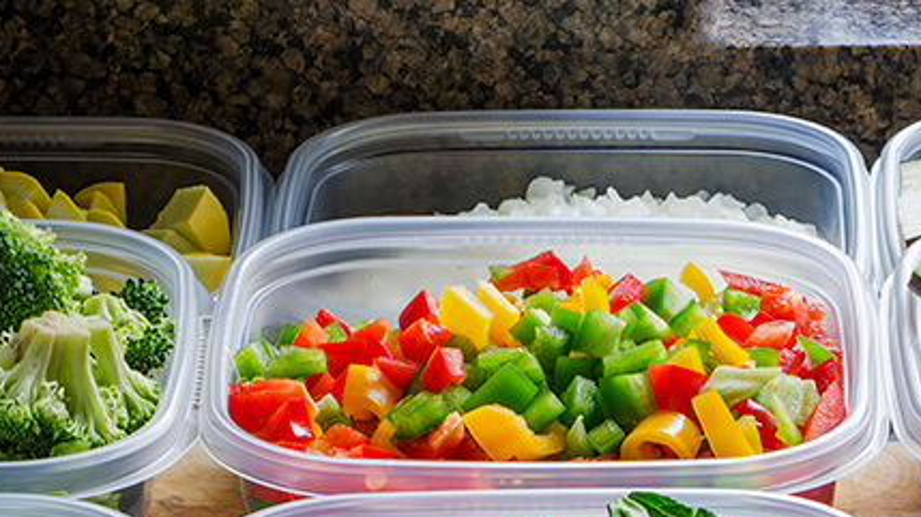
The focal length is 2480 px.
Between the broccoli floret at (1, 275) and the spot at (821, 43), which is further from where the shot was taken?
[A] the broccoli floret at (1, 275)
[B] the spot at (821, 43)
[B]
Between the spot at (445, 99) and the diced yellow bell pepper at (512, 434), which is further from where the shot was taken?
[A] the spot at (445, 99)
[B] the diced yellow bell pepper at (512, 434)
[A]
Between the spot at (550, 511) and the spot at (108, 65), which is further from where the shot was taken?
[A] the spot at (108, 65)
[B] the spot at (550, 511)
[A]
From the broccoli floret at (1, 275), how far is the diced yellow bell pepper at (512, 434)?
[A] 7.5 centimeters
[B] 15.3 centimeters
[B]
